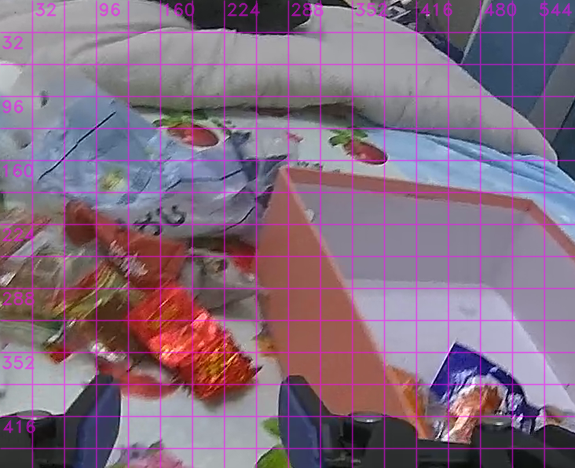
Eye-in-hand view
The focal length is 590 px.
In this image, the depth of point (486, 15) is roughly 192.9 cm.
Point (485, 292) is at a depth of 65.2 cm.
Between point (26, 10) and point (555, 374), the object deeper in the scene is point (26, 10).
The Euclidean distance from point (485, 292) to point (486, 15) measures 160.9 cm.
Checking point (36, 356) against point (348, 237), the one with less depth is point (36, 356).
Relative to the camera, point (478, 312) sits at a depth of 62.0 cm.
